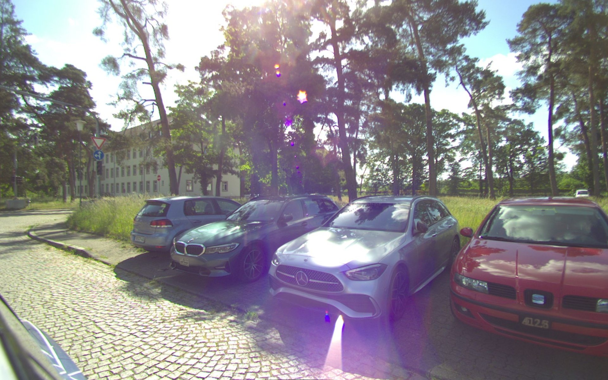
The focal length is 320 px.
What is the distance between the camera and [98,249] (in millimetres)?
8497

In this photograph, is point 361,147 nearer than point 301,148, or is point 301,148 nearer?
point 361,147

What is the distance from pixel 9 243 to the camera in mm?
10444

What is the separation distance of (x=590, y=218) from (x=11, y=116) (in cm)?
5176

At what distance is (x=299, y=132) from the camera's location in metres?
27.3

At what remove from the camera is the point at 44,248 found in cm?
942

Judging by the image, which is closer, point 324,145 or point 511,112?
point 324,145

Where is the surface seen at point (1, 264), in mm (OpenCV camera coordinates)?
(-6615, 1627, 7022)

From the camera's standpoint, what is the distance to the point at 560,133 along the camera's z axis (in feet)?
138

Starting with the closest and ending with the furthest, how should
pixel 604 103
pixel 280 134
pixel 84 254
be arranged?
1. pixel 84 254
2. pixel 280 134
3. pixel 604 103

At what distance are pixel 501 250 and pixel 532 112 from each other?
34.9 metres

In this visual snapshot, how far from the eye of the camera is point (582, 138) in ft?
140

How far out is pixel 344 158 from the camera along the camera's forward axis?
14030 millimetres

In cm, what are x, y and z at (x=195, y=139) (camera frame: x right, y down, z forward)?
(-1067, -494, 3236)

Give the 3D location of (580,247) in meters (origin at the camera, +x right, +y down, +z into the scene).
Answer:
(2.88, 0.58, 3.24)

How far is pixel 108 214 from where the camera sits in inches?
433

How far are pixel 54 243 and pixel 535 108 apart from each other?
42.6 metres

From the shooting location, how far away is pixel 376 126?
12952 mm

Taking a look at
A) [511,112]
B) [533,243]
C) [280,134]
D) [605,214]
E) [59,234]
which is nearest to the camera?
[533,243]

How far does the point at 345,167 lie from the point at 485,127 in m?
45.4

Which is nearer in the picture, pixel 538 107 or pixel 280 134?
pixel 280 134

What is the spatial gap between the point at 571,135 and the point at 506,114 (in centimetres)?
823

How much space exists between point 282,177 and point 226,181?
40976 millimetres
